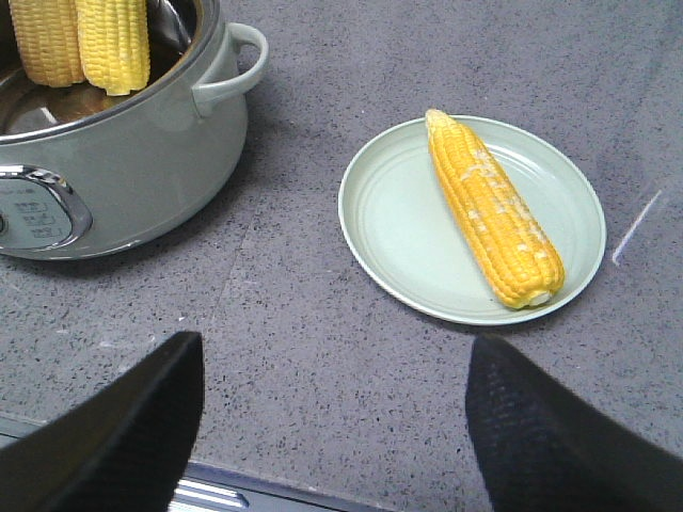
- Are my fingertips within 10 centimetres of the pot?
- No
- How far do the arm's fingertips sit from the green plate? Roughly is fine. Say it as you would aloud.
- Twenty-nine centimetres
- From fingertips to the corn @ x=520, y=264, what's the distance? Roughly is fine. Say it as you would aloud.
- Twenty-five centimetres
